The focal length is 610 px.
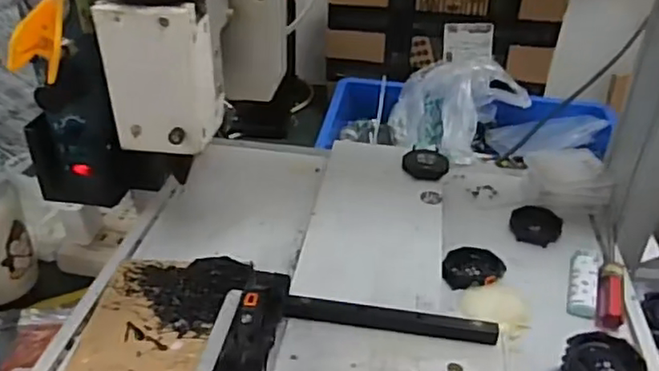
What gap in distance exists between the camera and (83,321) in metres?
0.48

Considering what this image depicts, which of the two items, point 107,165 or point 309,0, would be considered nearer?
point 107,165

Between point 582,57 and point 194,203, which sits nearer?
point 194,203

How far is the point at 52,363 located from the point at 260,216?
9.14 inches

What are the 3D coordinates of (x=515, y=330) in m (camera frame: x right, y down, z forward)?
(0.146, 0.114, 0.482)

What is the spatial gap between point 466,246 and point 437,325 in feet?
0.52

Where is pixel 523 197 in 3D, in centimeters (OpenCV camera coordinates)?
(20.4, 1.2, 64.3)

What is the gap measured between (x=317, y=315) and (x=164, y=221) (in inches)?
9.07

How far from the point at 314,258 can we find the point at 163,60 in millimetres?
224

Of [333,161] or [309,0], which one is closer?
[333,161]

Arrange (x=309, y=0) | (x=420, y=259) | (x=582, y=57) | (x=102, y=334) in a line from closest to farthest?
(x=102, y=334) → (x=420, y=259) → (x=582, y=57) → (x=309, y=0)

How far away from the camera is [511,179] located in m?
0.66

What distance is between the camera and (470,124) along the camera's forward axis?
0.90 metres

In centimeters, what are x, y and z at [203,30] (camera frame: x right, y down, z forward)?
(-7.6, -9.3, 36.7)

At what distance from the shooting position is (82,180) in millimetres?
619

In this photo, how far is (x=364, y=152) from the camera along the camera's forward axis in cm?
65.3

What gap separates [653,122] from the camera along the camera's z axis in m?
0.54

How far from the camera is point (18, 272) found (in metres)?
0.68

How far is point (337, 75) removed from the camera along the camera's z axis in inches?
41.05

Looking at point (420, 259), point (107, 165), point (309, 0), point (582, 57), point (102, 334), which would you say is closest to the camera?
point (102, 334)

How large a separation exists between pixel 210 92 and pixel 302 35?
2.533ft

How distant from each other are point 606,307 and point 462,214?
0.16 metres

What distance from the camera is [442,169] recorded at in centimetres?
63.8
